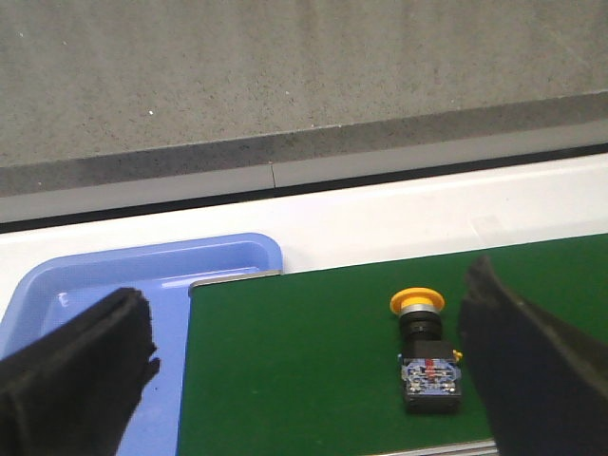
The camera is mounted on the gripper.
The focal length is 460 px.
| depth offset pixel (376, 417) relative to pixel (578, 382) | 238 millimeters |
| distant one of pixel (579, 222), pixel (30, 428) | pixel (579, 222) |
| pixel (121, 182) range from camera | 533 millimeters |
| viewer distance to pixel (176, 75) | 619 millimeters |
| pixel (468, 173) range from camera | 572 millimeters |
| straight-line distance pixel (176, 75) to pixel (579, 222) | 513 millimeters |
